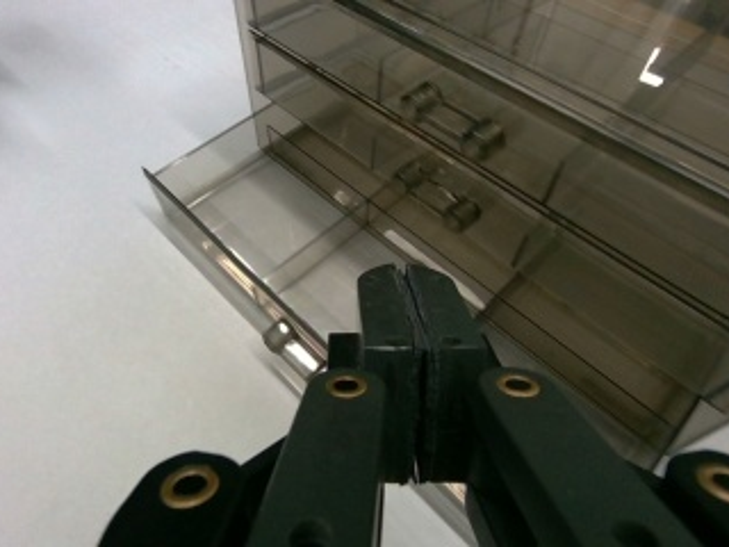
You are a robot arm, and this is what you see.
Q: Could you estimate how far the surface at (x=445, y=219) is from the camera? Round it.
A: approx. 18 cm
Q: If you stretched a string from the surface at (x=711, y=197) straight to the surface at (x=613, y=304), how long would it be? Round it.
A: approx. 5 cm
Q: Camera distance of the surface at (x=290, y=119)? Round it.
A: approx. 23 cm
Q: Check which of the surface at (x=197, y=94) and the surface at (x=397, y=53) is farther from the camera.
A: the surface at (x=197, y=94)
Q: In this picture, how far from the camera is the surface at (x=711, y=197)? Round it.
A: approx. 12 cm
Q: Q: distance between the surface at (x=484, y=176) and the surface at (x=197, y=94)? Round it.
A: approx. 21 cm
